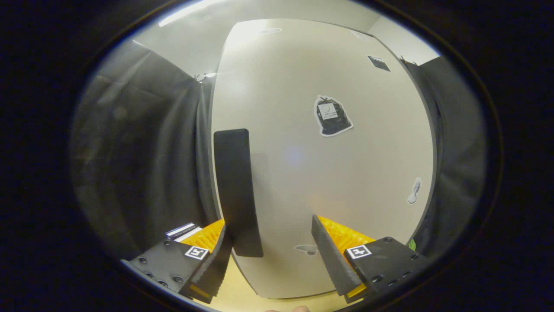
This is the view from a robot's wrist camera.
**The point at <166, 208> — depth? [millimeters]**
498 millimeters.

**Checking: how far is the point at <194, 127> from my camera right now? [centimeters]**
77.1 centimeters.

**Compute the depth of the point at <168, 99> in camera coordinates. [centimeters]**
56.5 centimeters.

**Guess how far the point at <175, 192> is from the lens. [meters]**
0.554 meters.

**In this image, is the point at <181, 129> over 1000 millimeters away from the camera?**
No.

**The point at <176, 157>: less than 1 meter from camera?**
Yes.

